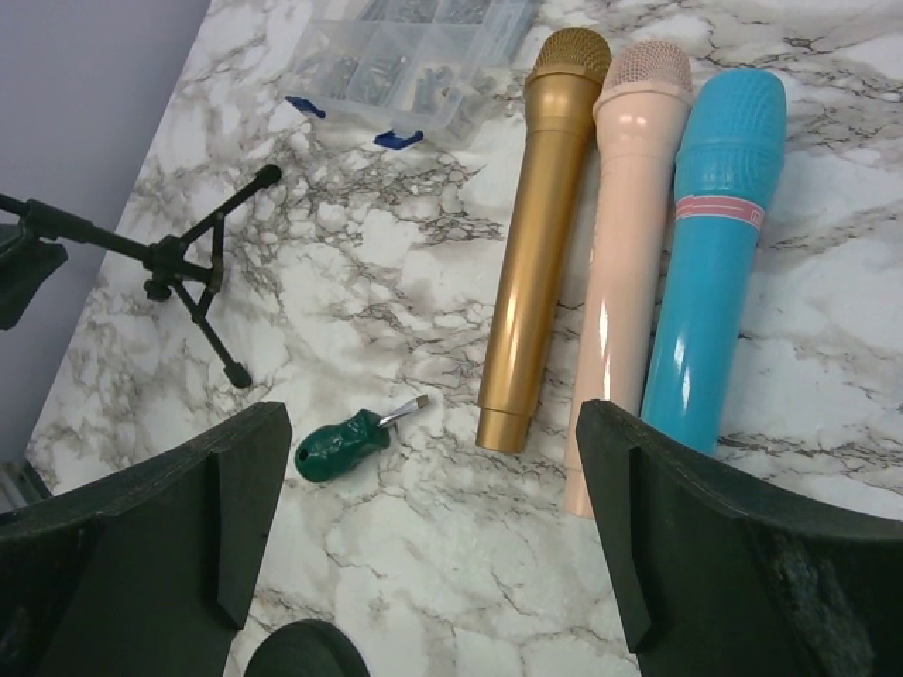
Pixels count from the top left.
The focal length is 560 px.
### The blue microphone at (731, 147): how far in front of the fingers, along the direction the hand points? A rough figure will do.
That'd be 13 centimeters.

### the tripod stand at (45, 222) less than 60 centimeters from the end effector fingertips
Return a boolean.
true

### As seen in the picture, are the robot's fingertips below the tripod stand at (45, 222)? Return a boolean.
True.

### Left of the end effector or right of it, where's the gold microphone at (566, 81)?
Pretty sure it's right.

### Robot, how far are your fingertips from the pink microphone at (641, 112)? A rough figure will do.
Close to 19 centimeters.

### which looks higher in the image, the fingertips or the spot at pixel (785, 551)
In the image, the fingertips appear higher than the spot at pixel (785, 551).

